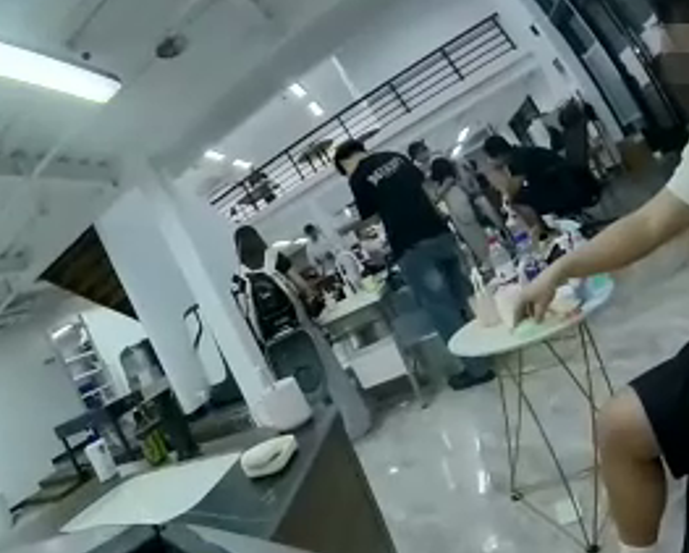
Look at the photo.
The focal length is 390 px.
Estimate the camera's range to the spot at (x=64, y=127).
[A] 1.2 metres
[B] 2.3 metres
B
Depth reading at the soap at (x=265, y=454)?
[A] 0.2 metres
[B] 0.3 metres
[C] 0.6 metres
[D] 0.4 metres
C
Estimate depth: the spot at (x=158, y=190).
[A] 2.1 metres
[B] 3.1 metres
B
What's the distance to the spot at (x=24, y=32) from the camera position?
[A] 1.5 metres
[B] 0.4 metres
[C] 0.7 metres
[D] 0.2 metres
A
